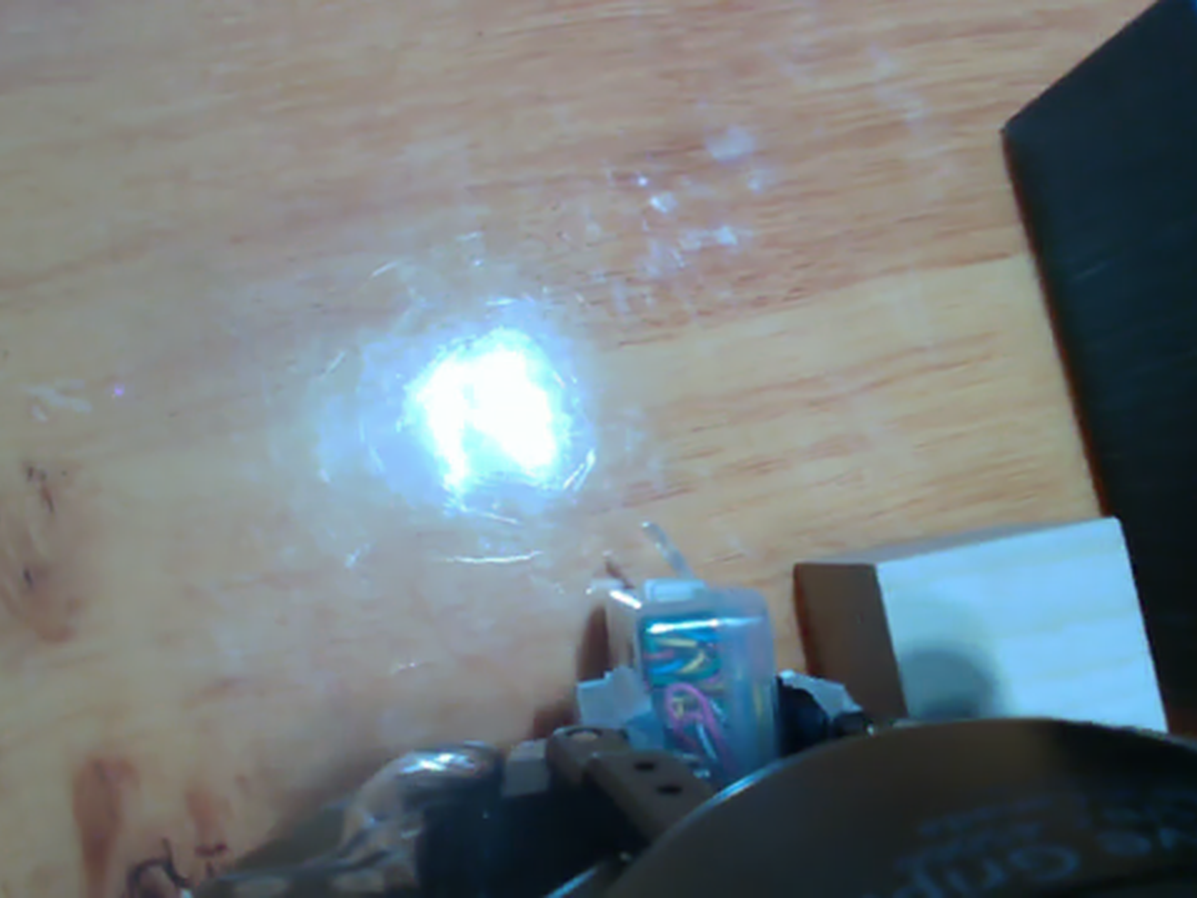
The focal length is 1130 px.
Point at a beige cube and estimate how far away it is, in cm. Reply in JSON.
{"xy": [978, 624], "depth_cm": 21.8}
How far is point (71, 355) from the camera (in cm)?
26.0
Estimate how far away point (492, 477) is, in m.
0.263
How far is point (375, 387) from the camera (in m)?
0.264
